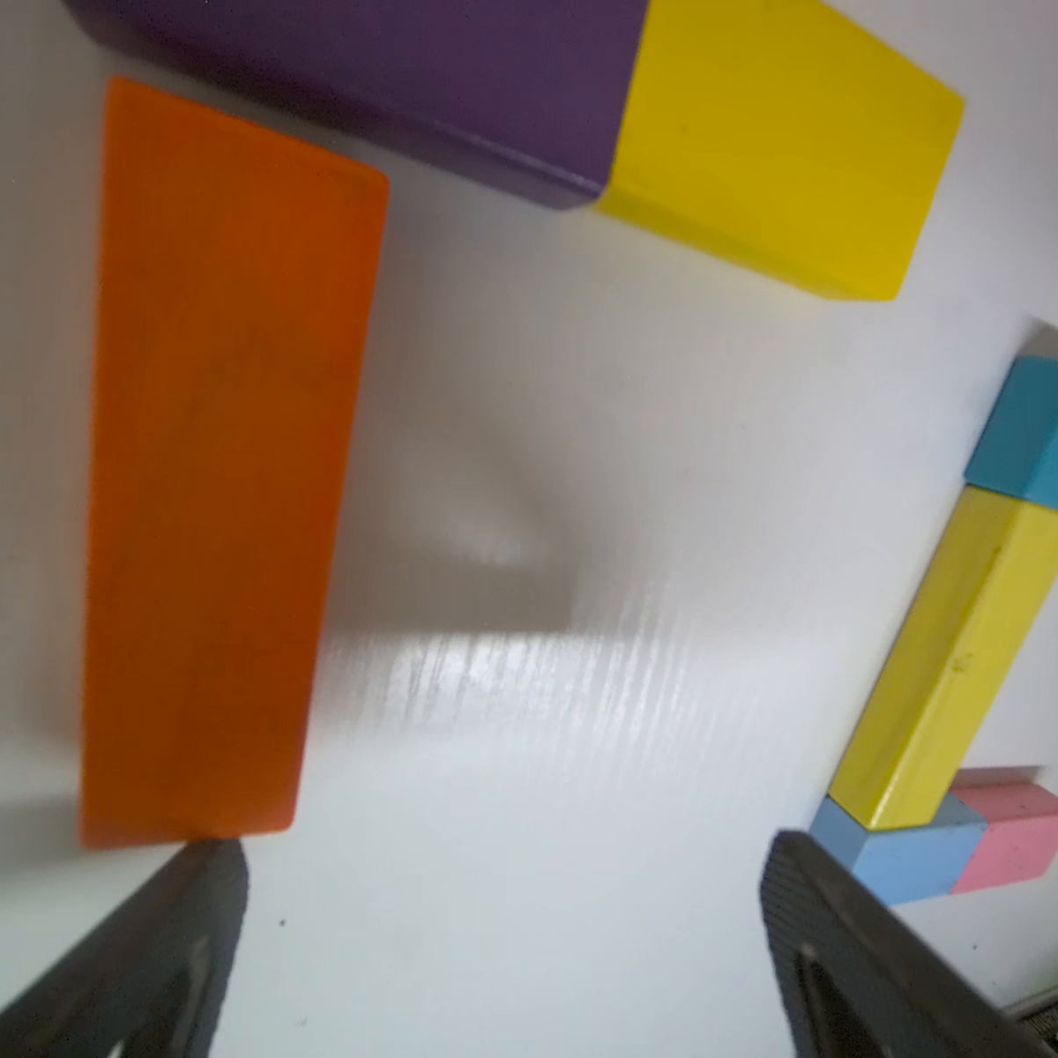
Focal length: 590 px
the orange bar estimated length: 8.9 centimeters.
